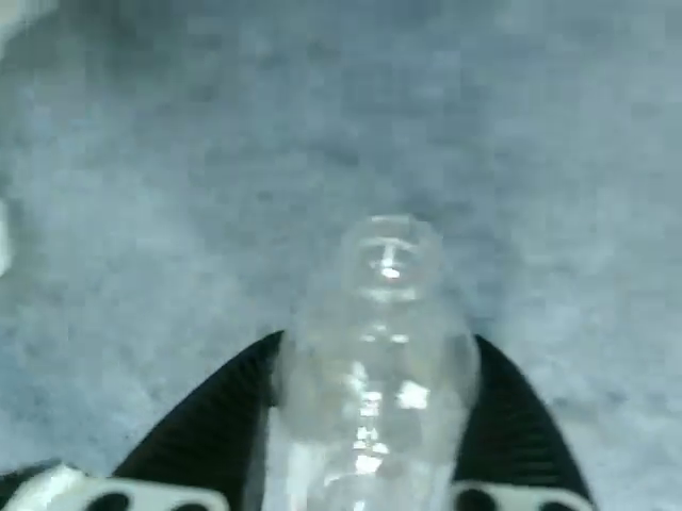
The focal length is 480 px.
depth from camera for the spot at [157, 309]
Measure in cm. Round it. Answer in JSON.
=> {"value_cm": 13}
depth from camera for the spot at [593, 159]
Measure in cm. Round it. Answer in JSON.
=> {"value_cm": 8}
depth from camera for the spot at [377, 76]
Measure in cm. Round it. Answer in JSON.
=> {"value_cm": 8}
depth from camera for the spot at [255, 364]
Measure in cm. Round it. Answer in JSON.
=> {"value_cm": 11}
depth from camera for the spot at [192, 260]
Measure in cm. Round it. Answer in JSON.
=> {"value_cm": 12}
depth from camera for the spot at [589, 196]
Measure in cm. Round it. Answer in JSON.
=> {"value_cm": 9}
